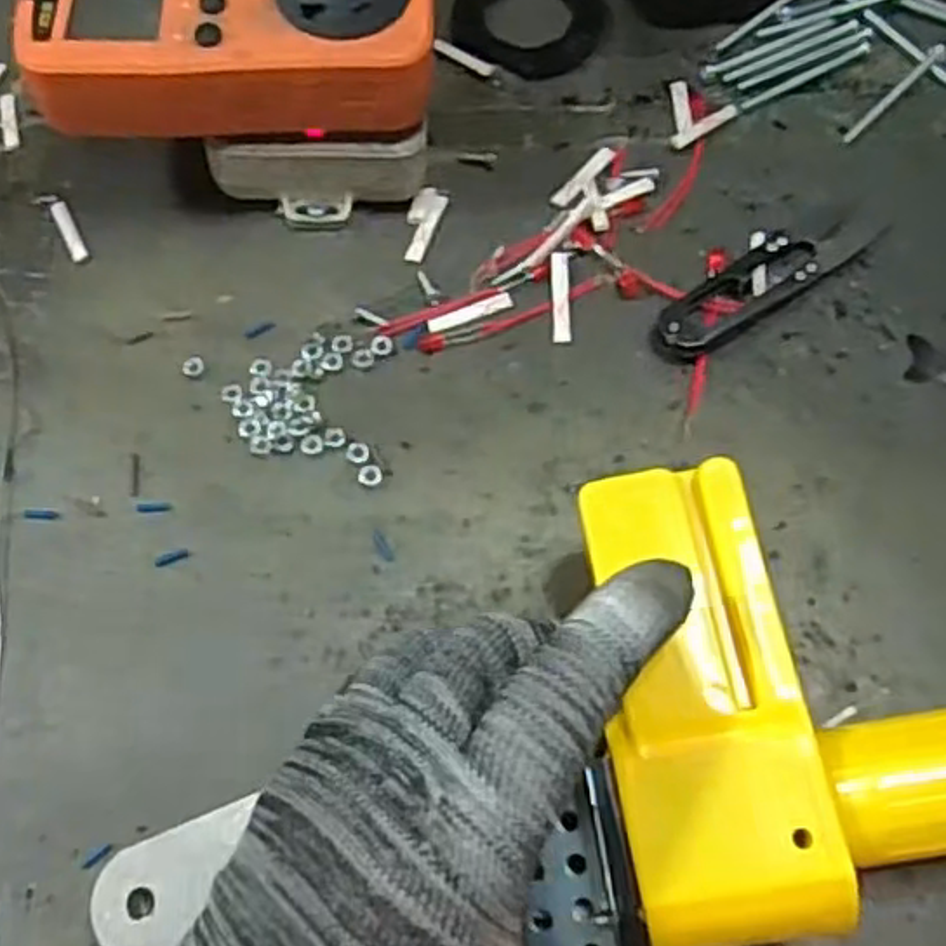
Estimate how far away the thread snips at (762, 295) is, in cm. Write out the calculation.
Endpoints: (672, 362), (882, 230)
Actual span ≈ 8.4 cm
Span in pixels = sqrt((882 - 672)^2 + (362 - 230)^2) = 248 px
Focal length ≈ 1020 px
Depth = focal length * actual span / span in pixels = 1020 * 8.4 / 248 = 34.5 cm
